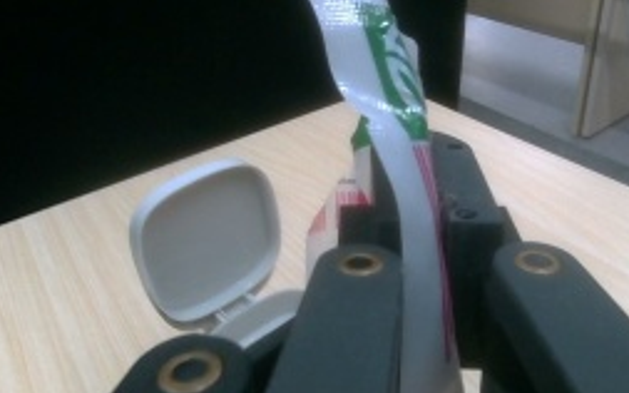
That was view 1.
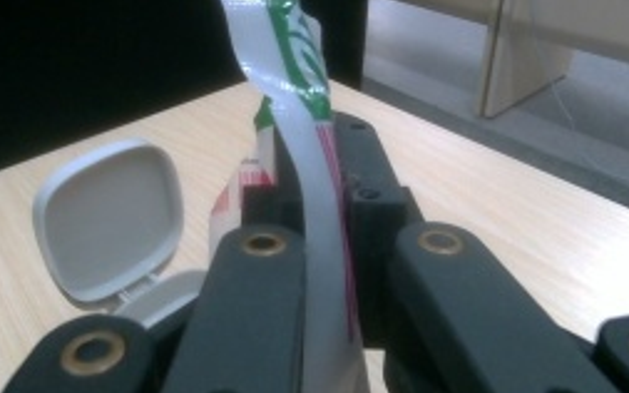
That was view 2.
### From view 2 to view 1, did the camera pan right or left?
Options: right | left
left

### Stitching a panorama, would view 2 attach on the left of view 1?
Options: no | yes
no

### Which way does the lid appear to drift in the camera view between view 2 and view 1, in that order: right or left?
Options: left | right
right

